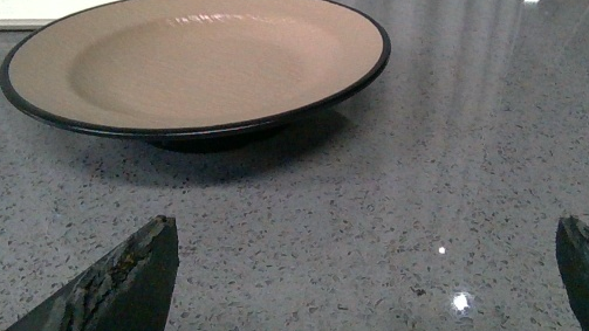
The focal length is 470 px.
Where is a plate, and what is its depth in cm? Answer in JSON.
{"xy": [196, 55], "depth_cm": 33.7}
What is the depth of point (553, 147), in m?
0.272
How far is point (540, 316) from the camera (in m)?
0.171
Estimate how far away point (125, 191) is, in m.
0.234
